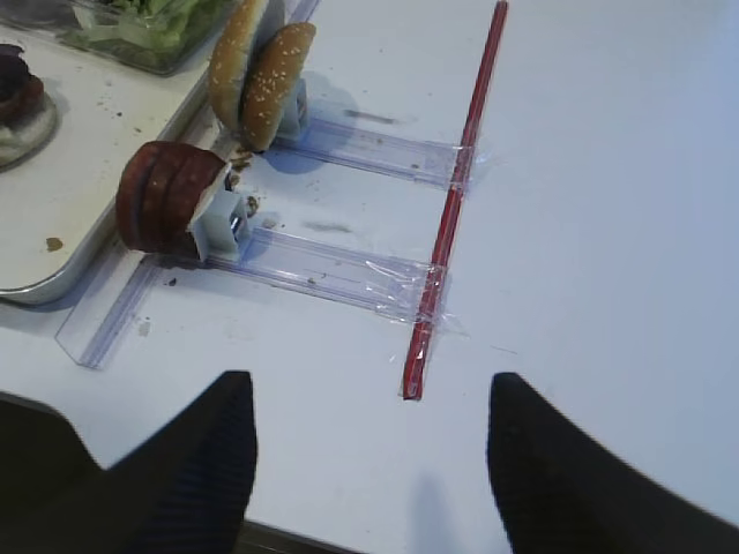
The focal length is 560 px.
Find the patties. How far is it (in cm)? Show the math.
Location: (166, 210)
Edges: (137, 249), (187, 143)
Apparent size = sqrt((187 - 137)^2 + (249 - 143)^2) = 117 px
Physical size: about 6.2 cm
Distance from the camera = focal length * physical size / apparent size = 560 * 6.2 / 117 = 29.7 cm
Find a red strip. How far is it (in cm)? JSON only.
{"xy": [453, 202], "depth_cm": 36.3}
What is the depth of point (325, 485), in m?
0.25
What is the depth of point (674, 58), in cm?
47.5
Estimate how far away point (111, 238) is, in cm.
32.2
